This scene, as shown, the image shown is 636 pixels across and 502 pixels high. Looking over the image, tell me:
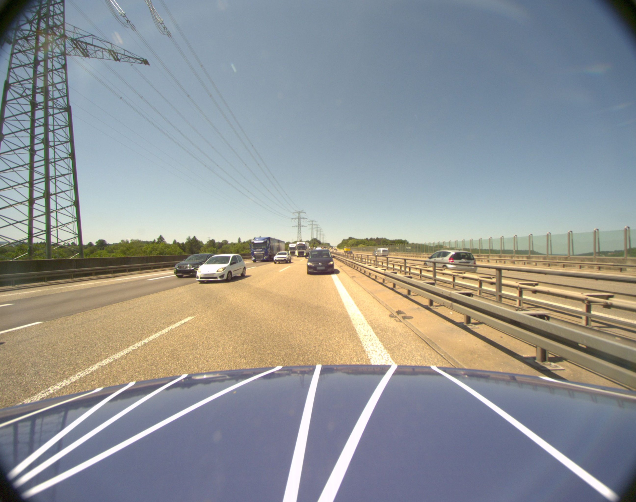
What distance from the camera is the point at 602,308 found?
4.04 meters

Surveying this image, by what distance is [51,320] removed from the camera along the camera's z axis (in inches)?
237

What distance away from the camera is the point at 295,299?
7.70m

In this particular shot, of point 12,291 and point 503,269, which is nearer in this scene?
point 503,269

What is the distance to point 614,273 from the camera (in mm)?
16883

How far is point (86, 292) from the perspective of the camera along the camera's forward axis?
419 inches

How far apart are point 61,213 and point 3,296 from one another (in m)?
37.9

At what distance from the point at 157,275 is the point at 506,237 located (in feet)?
129

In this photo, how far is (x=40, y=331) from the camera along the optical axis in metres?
5.21

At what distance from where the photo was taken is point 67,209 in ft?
112

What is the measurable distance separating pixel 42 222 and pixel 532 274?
5835cm

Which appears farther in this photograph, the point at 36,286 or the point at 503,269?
the point at 36,286

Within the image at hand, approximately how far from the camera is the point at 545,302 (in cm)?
504

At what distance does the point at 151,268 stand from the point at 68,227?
25.6 m

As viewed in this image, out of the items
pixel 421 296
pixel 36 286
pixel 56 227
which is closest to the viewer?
pixel 421 296

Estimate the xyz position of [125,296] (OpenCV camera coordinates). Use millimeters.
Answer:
(-7878, 1767, 9060)

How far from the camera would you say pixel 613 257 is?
18.3 meters

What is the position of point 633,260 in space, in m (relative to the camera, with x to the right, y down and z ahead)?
(24.08, 0.54, 17.14)

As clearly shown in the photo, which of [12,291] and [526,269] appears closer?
[526,269]

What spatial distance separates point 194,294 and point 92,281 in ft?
36.3

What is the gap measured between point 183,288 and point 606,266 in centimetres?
3035

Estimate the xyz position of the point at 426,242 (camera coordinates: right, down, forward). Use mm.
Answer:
(24545, -2522, 51274)

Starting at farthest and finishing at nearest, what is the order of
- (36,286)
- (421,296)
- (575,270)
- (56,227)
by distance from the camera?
1. (56,227)
2. (575,270)
3. (36,286)
4. (421,296)
